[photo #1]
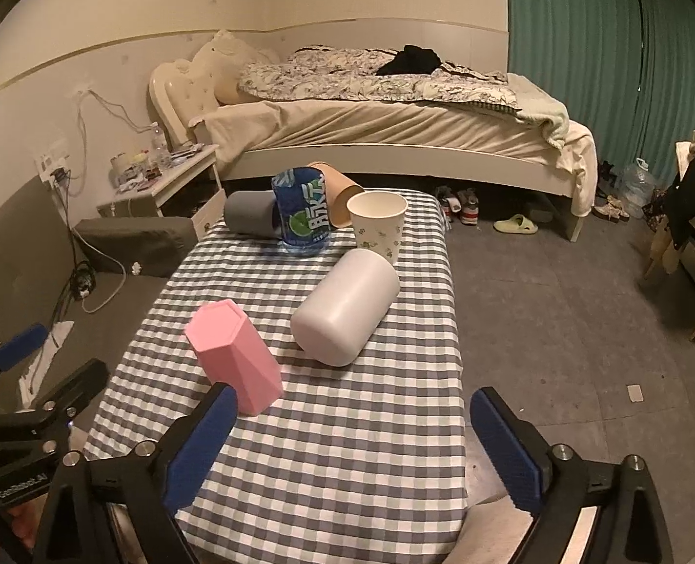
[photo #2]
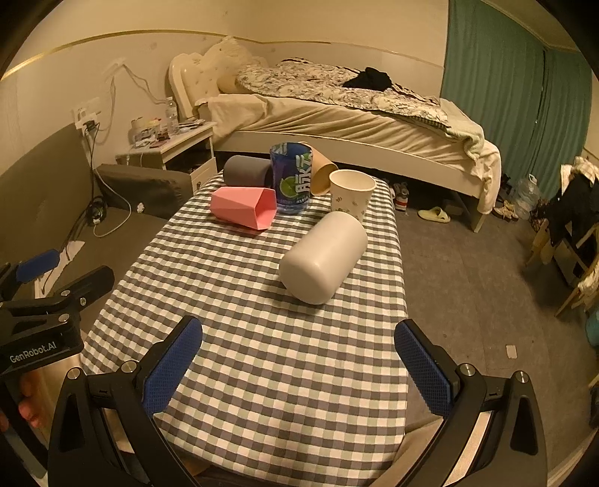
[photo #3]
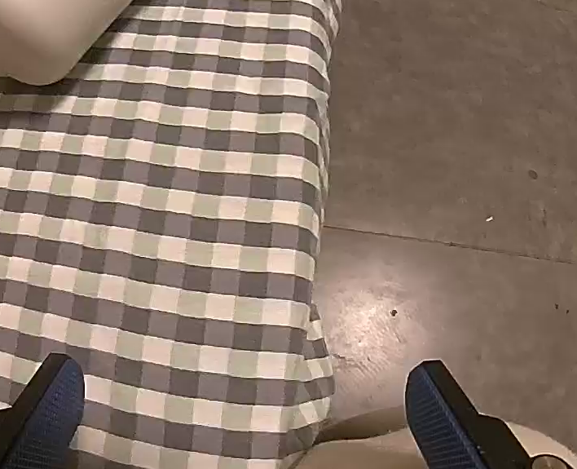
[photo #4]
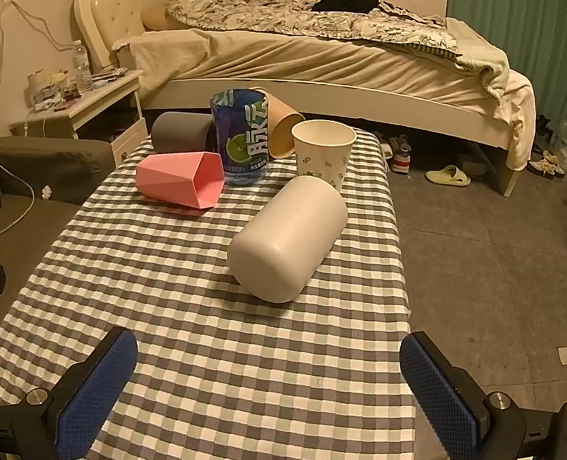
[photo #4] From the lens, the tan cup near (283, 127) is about 17 inches away.
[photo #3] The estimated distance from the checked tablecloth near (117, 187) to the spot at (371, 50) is 30 inches.
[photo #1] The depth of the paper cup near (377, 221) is 13 inches.
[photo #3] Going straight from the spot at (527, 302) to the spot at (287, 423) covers 27 inches.
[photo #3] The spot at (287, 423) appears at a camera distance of 7 inches.
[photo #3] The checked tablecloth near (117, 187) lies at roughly 7 inches from the camera.
